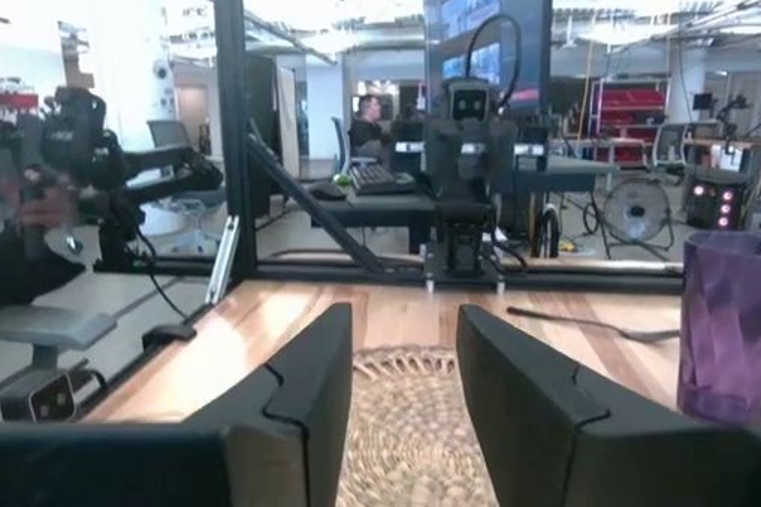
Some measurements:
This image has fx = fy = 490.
sideways move needed to align with the cup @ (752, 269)? Answer in a sentence.
Answer:
In the left-right direction, the cup is displaced from the claw by 28.0 cm to the right.
If the end effector travels 45 cm straight along where it's pointed, does it stop short of the cup? Yes or no?
Answer:
No
